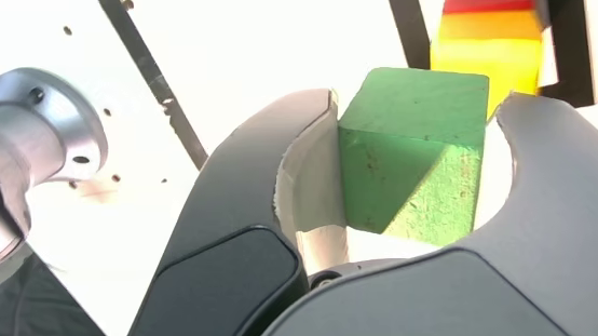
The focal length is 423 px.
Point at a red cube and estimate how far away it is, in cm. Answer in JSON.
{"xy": [491, 0], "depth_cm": 19.3}
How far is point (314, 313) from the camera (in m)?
0.058
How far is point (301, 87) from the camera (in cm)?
28.0
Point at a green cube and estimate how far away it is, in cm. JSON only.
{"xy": [416, 147], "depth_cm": 10.4}
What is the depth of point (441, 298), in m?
0.057
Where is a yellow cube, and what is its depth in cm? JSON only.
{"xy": [491, 53], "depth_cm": 16.6}
